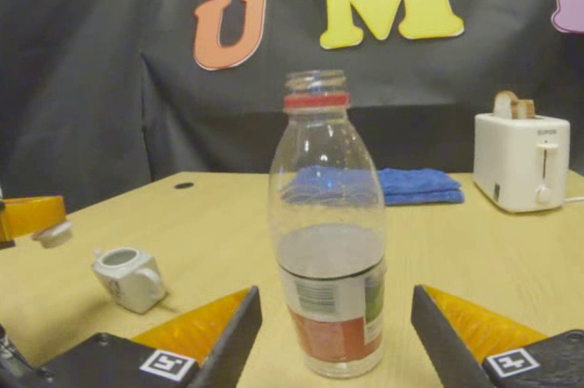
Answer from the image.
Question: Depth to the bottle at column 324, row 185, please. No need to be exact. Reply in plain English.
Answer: I'd estimate 13 centimeters.

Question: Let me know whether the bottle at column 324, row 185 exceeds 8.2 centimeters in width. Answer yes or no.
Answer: No.

